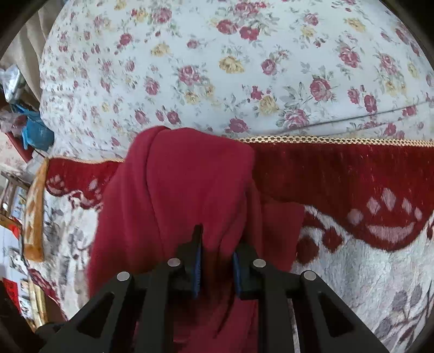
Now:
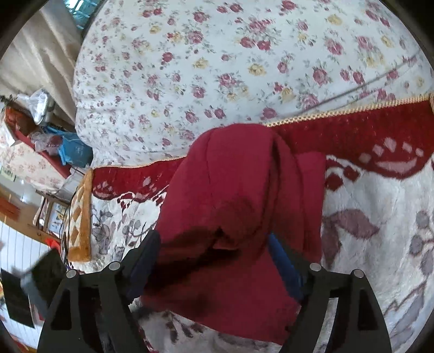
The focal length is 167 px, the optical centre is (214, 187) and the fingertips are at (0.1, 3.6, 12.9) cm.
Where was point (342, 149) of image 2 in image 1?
[329, 197]
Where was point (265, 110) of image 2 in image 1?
[233, 121]
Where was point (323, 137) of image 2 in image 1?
[306, 172]
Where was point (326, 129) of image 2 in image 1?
[311, 161]
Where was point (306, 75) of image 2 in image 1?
[300, 84]
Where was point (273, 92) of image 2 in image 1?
[247, 99]
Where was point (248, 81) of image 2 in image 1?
[215, 79]
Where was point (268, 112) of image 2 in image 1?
[236, 124]
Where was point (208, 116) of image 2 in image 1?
[159, 119]
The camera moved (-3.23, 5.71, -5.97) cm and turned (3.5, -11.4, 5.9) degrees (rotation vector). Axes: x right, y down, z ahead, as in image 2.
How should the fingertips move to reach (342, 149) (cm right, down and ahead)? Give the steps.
Match in image 1: (329, 197)
Lens distortion: too large to triangulate
Depth ≈ 17.5 cm
Right of the camera ≈ 17.5 cm
Down from the camera ≈ -5.1 cm
From the fingertips = (right, down, depth) - fingertips = (17.5, -5.1, 17.5) - (0.1, 3.6, 12.9) = (17.4, -8.7, 4.6) cm
Between the fingers? no
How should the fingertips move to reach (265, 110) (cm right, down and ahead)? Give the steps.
Match in image 1: (233, 121)
Lens distortion: too large to triangulate
Depth ≈ 25.7 cm
Right of the camera ≈ 8.8 cm
Down from the camera ≈ -13.2 cm
From the fingertips = (right, down, depth) - fingertips = (8.8, -13.2, 25.7) - (0.1, 3.6, 12.9) = (8.7, -16.8, 12.8) cm
Between the fingers? no
